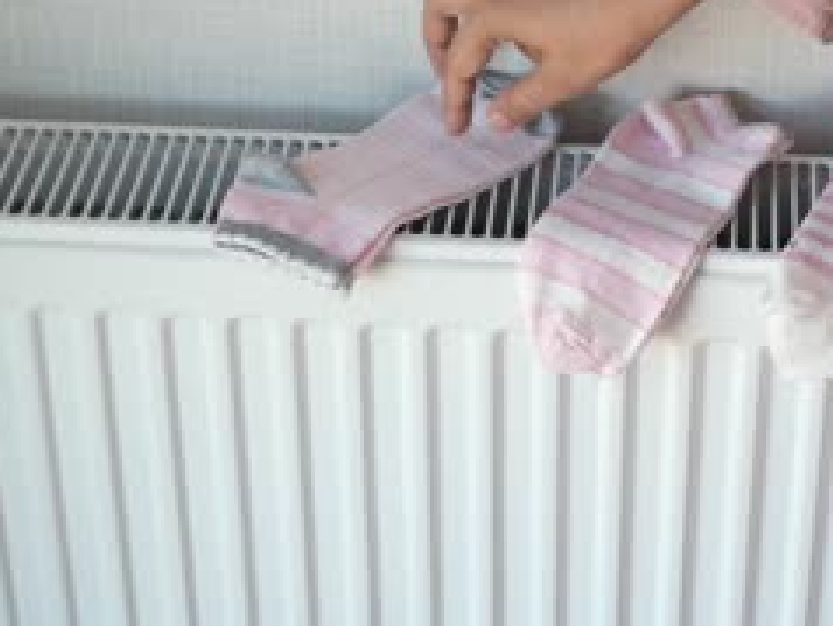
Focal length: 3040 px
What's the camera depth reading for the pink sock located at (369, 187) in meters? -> 1.40 meters.
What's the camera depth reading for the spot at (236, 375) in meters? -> 1.44 meters.
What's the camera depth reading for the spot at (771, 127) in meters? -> 1.43 meters.
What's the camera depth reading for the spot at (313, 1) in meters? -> 1.46 meters.
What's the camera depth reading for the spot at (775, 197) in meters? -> 1.43 meters.
